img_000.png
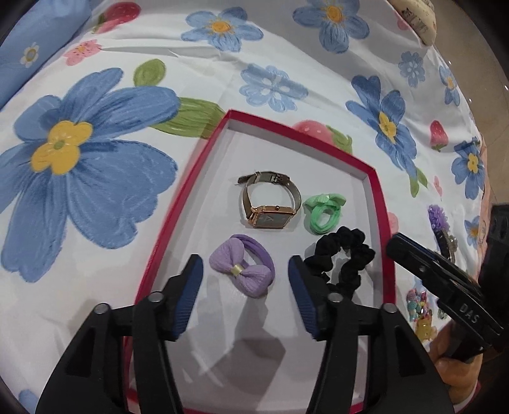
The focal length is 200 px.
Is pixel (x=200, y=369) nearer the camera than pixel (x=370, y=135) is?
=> Yes.
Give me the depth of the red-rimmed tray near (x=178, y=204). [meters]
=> 0.142 m.
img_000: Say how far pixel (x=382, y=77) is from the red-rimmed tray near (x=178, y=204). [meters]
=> 0.521 m.
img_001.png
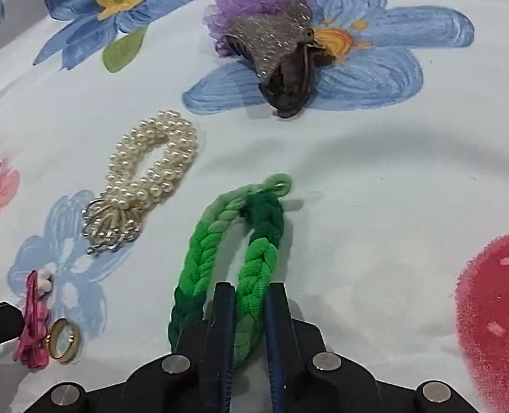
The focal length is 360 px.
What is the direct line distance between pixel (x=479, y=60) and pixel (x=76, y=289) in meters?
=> 0.246 m.
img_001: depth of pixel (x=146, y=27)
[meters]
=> 0.308 m.
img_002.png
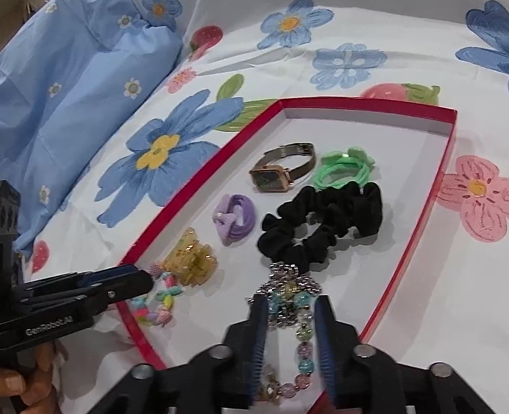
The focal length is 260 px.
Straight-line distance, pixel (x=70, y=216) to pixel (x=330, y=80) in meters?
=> 0.495 m.
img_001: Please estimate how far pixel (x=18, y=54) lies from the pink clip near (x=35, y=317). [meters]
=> 0.454 m.
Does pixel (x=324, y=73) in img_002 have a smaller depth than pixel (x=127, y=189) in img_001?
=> No.
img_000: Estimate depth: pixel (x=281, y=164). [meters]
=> 0.216 m.
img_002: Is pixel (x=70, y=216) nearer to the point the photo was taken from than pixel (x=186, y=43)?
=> Yes.
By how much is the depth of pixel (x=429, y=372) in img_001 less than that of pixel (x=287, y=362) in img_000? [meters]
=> 0.028 m.
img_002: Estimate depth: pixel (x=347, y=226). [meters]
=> 0.149 m.
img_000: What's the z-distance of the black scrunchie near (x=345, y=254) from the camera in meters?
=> 0.175 m.
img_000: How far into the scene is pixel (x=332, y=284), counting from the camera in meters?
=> 0.146 m.
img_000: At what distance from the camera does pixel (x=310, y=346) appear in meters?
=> 0.129 m.
